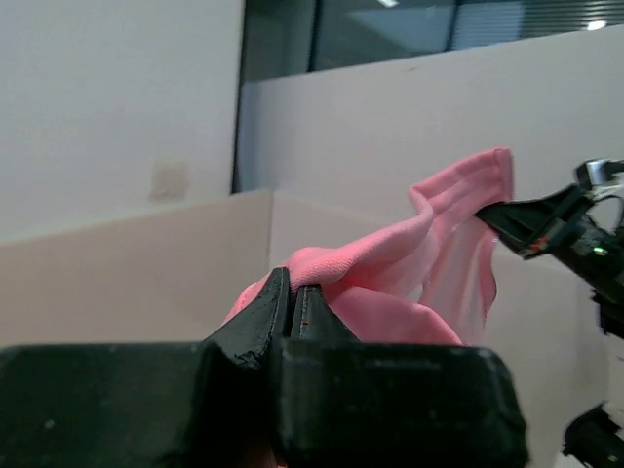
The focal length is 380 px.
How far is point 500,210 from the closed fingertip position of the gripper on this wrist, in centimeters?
40.2

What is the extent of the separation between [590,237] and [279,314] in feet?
1.561

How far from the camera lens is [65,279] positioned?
0.707 meters

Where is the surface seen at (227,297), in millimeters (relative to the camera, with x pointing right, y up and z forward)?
(-241, -172, 1095)

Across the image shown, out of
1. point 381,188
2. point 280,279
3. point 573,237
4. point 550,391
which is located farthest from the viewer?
point 381,188

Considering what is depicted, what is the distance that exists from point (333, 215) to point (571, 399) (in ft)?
2.093

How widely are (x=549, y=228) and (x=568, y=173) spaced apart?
29.1 cm

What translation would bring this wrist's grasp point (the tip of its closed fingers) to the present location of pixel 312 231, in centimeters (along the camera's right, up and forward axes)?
(0.7, 3.4, 92.8)

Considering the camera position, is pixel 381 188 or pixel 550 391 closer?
pixel 550 391

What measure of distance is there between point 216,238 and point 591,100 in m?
0.828

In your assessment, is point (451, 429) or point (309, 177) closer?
point (451, 429)

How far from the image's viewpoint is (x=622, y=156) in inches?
23.94

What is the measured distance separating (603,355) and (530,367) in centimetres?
12.2

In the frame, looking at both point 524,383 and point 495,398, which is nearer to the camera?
point 495,398

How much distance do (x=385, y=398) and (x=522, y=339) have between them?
0.826m

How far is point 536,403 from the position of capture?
28.88 inches

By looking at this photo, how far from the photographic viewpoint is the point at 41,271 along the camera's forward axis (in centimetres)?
66.7

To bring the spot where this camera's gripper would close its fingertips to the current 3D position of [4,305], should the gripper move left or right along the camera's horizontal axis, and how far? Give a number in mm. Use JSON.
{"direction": "left", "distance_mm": 511}

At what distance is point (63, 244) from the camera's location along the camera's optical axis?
685 millimetres

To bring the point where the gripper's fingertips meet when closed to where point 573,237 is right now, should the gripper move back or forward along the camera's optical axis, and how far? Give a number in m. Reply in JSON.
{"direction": "forward", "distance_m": 0.291}

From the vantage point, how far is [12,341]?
66.4 centimetres

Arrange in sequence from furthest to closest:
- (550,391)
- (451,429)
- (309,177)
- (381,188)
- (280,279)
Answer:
(309,177) > (381,188) > (550,391) > (280,279) > (451,429)

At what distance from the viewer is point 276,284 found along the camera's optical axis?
126 mm

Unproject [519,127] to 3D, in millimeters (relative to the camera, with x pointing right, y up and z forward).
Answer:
(383, 204, 701)

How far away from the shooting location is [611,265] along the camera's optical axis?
43.0 cm

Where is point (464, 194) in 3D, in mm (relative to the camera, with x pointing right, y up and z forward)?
(176, 50, 439)

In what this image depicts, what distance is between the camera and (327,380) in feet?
0.106
